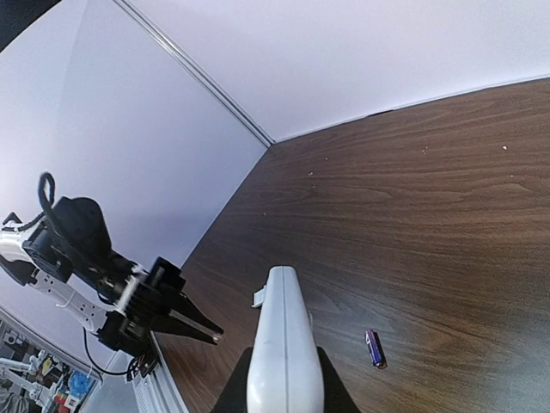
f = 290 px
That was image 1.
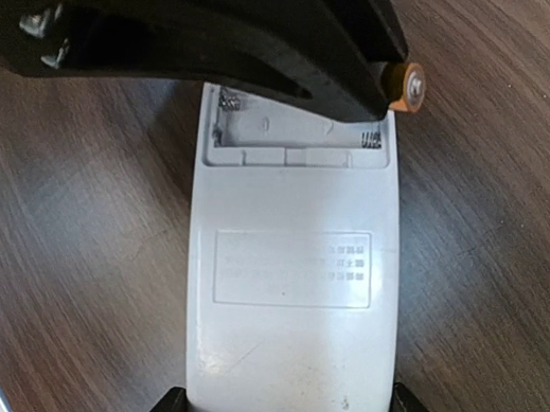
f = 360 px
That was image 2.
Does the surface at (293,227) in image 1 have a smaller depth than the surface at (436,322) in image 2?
no
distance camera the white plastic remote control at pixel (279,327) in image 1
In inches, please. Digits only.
3.4
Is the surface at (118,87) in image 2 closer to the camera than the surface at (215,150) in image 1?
yes
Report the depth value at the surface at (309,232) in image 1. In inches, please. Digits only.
19.8
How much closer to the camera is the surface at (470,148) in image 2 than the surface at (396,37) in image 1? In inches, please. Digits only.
14.1
